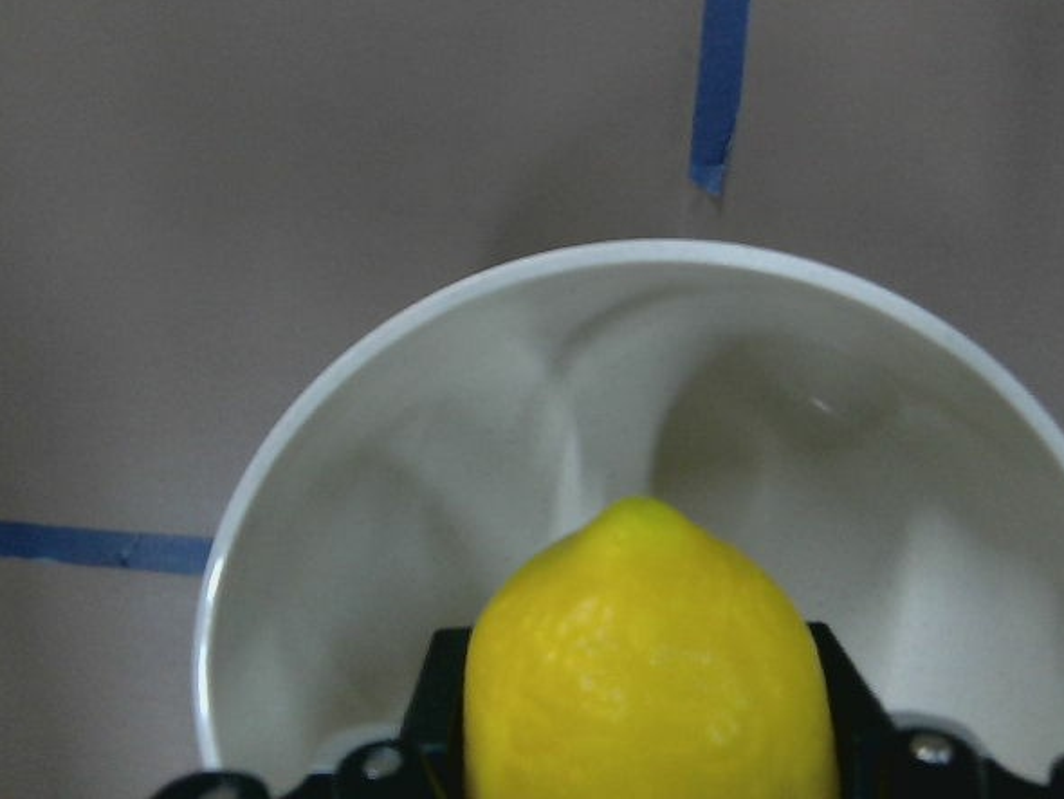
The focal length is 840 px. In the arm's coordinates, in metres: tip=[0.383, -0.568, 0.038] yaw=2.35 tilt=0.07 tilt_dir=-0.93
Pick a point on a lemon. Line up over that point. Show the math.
Lemon: at (648, 653)
Going straight down, the gripper lands at: (627, 582)
Offset right in the picture ≈ 0.004 m
Offset up in the picture ≈ 0.021 m, after correcting for the viewing angle (in raw pixels, the point is below the landing spot)
Picture right, in the arm's axes = (cos(yaw), sin(yaw)) = (cos(2.35), sin(2.35)) = (-0.703, 0.711)
Picture up, in the arm's axes = (-sin(yaw), cos(yaw)) = (-0.711, -0.703)
Move = offset right × picture right + offset up × picture up = 0.004 × (-0.703, 0.711) + 0.021 × (-0.711, -0.703) = (-0.018, -0.012) m
Goal = tip + move = (0.383, -0.568) + (-0.018, -0.012) = (0.365, -0.580) m
Distance to move = √((-0.018)² + (-0.012)²) = 0.022 m
Lined up before moving (within 0.02 m)? 0.022 ≥ 0.02, so no
